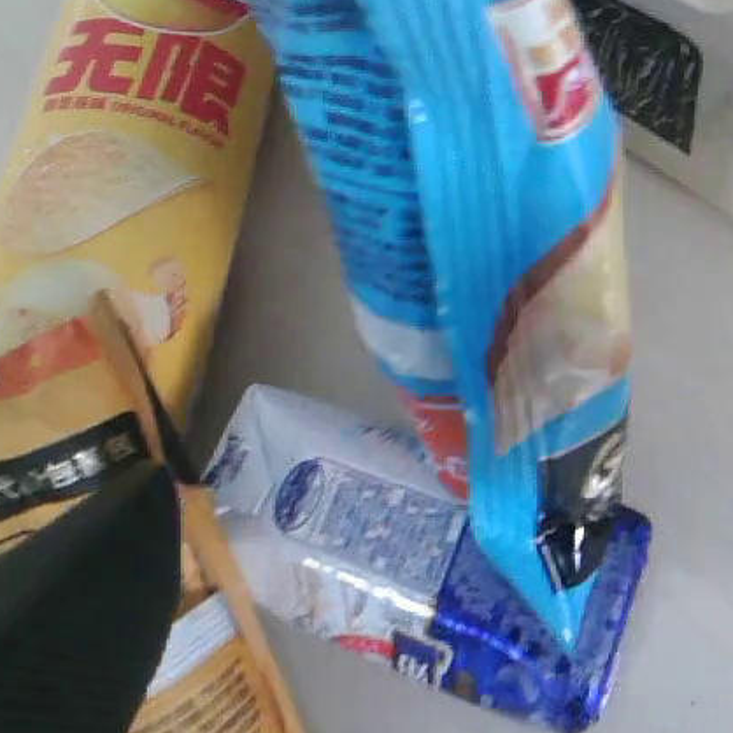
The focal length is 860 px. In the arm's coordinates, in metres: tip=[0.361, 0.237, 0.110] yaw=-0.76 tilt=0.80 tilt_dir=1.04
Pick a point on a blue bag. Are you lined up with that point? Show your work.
Blue bag: at (448, 139)
Spot straight below the gripper: (526, 564)
Offset right in the image ≈ 0.003 m
Offset up in the image ≈ 0.044 m
Image right, in the arm's axes = (cos(yaw), sin(yaw)) = (cos(-0.76), sin(-0.76)) = (0.725, -0.689)
Image up, in the arm's axes = (-sin(yaw), cos(yaw)) = (0.689, 0.725)
Move = offset right · image right + offset up · image up = 0.003 · (0.725, -0.689) + 0.044 · (0.689, 0.725) = (0.032, 0.030) m
Target = tip + move = (0.361, 0.237) + (0.032, 0.030) = (0.393, 0.267) m
Distance to move = √(0.032² + 0.030²) = 0.044 m
Lined up (within 0.02 m)? 0.044 ≥ 0.02, so no
